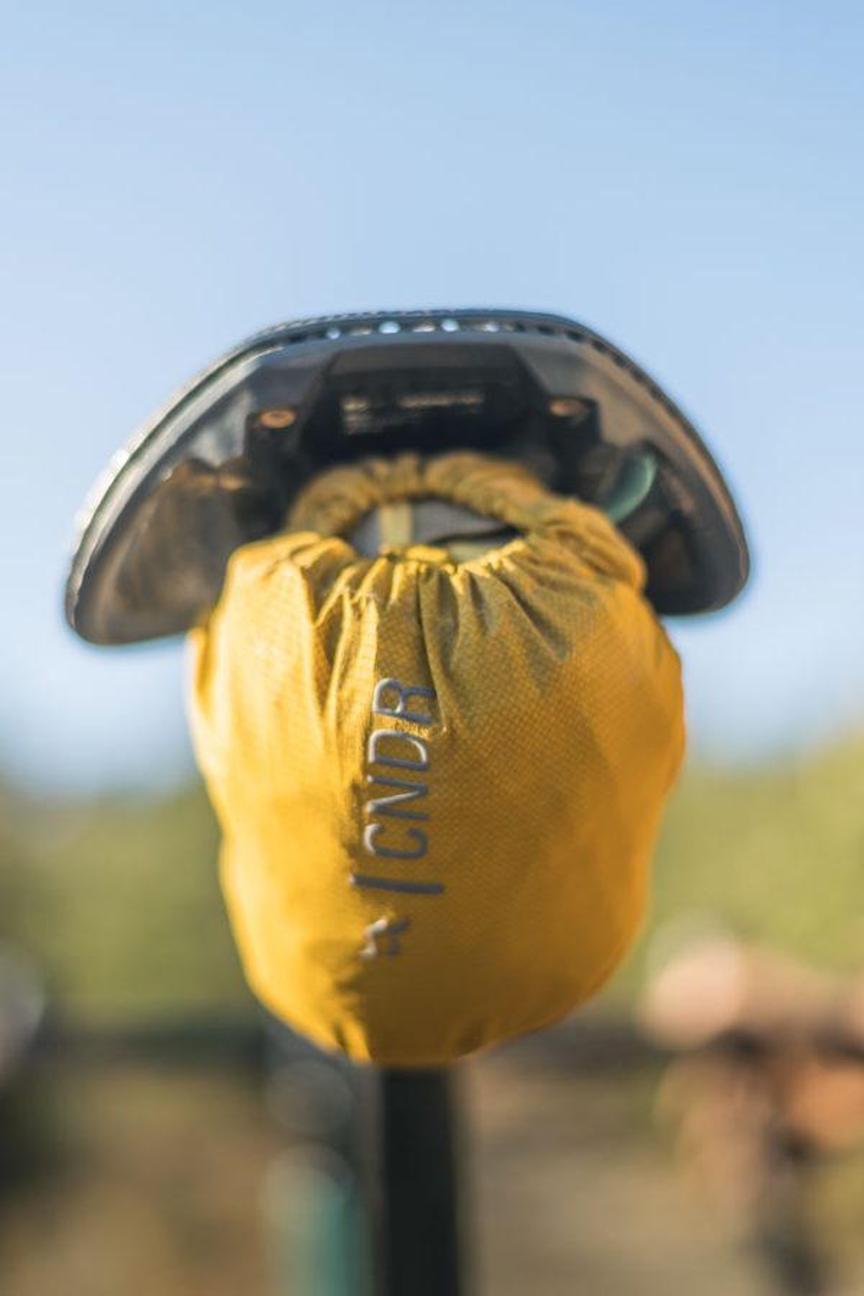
How far should the jaws open to grab the yellow saddle bag? Round it. Answer in a sentence.
Answer:
A grasp on the yellow saddle bag requires a jaw opening of about 4 in.
Range to the yellow saddle bag? Round it. Answer in a sentence.
Answer:
The yellow saddle bag is at a depth of 17 in.
